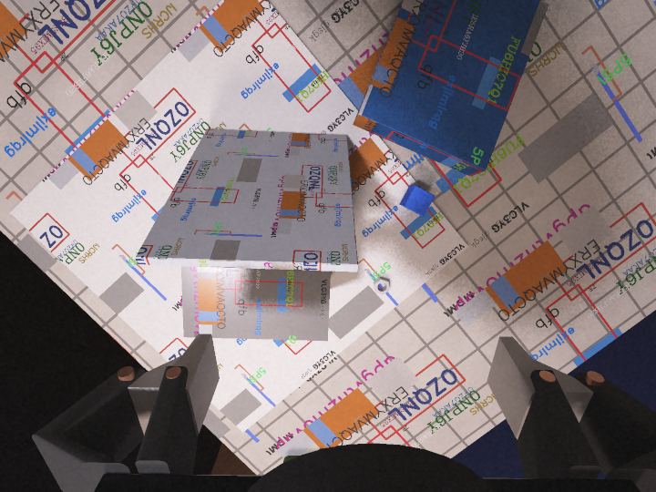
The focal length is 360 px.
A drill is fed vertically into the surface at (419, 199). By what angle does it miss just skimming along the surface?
90°
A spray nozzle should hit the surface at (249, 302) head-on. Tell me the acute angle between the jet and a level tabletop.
90°
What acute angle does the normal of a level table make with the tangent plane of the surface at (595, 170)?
90°
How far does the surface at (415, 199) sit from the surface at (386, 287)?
3.2 inches
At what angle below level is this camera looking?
79°
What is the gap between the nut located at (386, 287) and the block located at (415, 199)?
2.5 inches
